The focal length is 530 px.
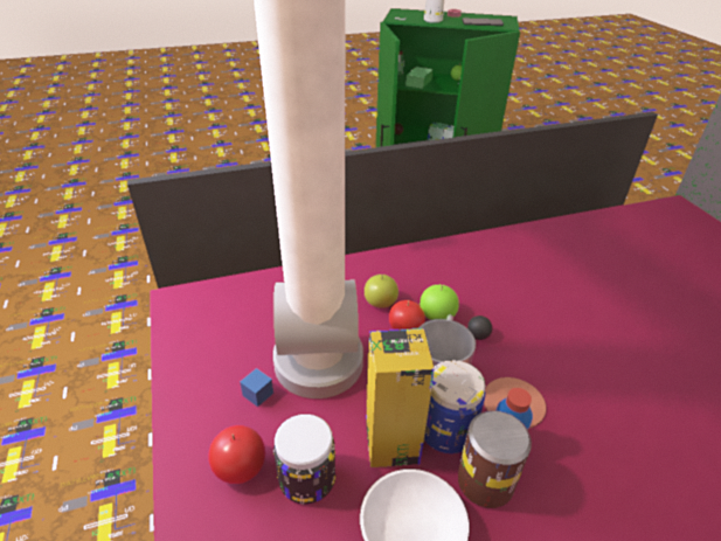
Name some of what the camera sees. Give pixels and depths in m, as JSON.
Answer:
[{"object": "can", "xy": [493, 458], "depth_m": 0.610}, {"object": "jar", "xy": [305, 458], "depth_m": 0.622}, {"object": "ball", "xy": [480, 327], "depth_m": 0.879}]

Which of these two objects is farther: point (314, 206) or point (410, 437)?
point (410, 437)

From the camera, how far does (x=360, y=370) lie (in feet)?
2.735

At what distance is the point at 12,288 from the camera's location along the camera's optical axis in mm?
2065

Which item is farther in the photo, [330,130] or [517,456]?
[517,456]

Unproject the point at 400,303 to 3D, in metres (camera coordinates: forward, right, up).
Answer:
(0.897, 0.067, -0.056)

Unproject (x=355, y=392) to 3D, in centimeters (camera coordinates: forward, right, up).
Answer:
(81.6, -0.7, -18.8)

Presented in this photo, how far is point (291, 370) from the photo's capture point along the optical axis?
80.1cm

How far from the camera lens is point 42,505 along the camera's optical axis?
139.5 cm

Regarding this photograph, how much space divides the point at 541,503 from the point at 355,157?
0.756 m

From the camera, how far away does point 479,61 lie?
204.6 centimetres

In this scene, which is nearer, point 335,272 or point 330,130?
point 330,130

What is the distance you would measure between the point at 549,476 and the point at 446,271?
443 mm

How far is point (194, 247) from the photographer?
3.798 feet

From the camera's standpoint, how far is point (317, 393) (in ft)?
2.600

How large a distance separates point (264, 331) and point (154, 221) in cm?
37.6

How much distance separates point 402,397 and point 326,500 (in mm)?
181

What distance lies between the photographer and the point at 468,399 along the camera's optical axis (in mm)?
671
